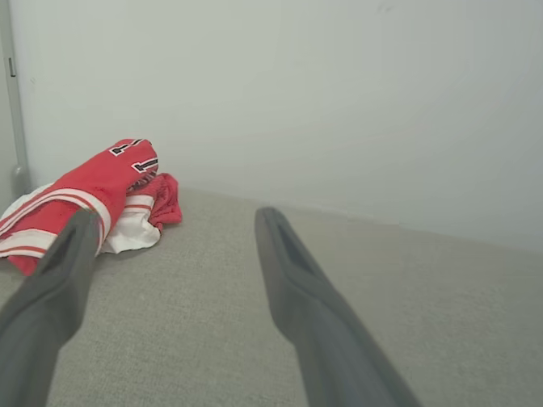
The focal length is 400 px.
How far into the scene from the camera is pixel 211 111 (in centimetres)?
69.3

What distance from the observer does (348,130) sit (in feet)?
2.244

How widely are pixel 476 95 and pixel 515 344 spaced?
0.422 metres

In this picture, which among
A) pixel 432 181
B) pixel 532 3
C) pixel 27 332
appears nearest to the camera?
pixel 27 332

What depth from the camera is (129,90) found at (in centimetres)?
68.9

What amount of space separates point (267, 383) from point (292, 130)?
49.3 centimetres

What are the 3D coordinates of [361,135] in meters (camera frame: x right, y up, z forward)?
(0.144, 0.113, 0.685)

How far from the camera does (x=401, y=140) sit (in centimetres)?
68.4

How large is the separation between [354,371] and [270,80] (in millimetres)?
639

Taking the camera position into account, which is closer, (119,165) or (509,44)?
(119,165)

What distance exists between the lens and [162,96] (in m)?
0.688

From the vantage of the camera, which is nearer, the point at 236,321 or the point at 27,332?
the point at 27,332

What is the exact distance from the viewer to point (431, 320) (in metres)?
0.353

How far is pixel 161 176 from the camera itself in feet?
1.386

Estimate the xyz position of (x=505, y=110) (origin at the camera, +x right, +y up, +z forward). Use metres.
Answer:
(0.343, 0.140, 0.652)

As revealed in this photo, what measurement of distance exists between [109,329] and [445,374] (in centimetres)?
24.2

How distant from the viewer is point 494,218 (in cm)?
72.1

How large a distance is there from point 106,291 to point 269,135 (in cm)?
45.0

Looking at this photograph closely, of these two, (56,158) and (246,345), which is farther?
(56,158)

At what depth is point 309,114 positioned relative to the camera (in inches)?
26.73

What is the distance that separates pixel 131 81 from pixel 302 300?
0.700 metres

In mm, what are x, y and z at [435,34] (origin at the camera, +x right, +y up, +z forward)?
(234, 247, 617)

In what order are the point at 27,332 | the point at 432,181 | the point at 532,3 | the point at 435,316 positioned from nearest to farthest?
the point at 27,332
the point at 435,316
the point at 532,3
the point at 432,181
